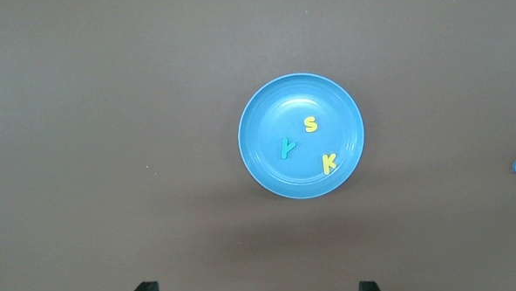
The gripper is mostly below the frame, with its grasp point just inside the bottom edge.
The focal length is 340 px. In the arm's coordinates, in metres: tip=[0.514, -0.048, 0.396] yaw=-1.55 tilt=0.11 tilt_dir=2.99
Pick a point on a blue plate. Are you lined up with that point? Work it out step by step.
Blue plate: pixel (301, 130)
Spot straight below the gripper: (279, 152)
Gap right in the picture ~ 0.036 m
Gap up in the picture ~ 0.035 m
Picture right, in the arm's axes = (cos(yaw), sin(yaw)) = (cos(-1.55), sin(-1.55)) = (0.021, -1.000)
Picture up, in the arm's axes = (-sin(yaw), cos(yaw)) = (1.000, 0.021)
Move = gap right * picture right + gap up * picture up = 0.036 * (0.021, -1.000) + 0.035 * (1.000, 0.021) = (0.036, -0.035) m
Goal = tip + move = (0.514, -0.048) + (0.036, -0.035) = (0.550, -0.083) m
Distance to move = sqrt(0.036**2 + (-0.035)**2) = 0.050 m
Lined up (within 0.02 m)? 0.050 >= 0.02, so no
